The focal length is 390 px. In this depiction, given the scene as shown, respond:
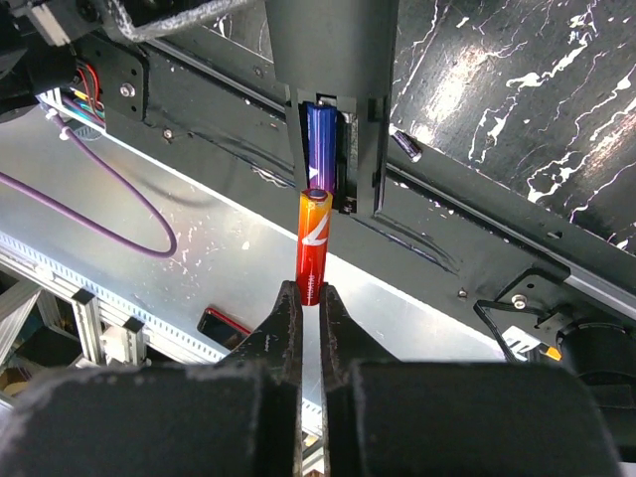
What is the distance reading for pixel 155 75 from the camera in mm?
375

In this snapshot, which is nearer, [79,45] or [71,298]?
[79,45]

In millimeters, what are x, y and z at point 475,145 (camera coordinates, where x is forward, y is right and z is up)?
(315, 125, 79)

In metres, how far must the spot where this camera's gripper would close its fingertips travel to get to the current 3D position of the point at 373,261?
0.28

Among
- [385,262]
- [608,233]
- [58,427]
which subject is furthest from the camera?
[385,262]

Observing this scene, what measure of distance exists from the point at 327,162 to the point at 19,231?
0.74 meters

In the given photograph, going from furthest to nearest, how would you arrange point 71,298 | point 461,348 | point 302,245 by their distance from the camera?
1. point 71,298
2. point 461,348
3. point 302,245

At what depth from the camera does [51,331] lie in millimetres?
2564

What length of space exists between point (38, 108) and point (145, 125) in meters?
0.16

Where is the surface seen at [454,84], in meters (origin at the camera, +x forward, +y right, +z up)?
(0.293, 0.100, 0.119)

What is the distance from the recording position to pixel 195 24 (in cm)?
10.2

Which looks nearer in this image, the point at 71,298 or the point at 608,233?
the point at 608,233

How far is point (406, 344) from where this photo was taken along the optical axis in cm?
49.2

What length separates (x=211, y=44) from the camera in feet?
1.12

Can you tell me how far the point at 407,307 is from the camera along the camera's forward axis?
1.480ft

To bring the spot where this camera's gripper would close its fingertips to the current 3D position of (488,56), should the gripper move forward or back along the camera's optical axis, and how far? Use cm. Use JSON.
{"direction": "forward", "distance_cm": 12.4}

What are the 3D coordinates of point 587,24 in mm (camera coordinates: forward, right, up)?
(245, 169, 139)

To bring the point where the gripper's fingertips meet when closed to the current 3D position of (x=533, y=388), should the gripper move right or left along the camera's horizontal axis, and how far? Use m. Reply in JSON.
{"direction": "right", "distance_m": 0.020}

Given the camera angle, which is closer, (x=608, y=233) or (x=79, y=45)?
(x=608, y=233)

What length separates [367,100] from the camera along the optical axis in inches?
4.81

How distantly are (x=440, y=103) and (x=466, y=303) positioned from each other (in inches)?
8.42

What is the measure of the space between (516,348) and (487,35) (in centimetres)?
32.1

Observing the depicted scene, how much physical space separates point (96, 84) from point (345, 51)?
38.6 cm

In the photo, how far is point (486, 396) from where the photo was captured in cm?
3.2

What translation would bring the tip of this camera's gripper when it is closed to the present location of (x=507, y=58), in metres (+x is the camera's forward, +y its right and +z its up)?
(0.121, 0.132, 0.149)

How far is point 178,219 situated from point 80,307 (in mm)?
375

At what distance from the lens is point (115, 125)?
1.410 ft
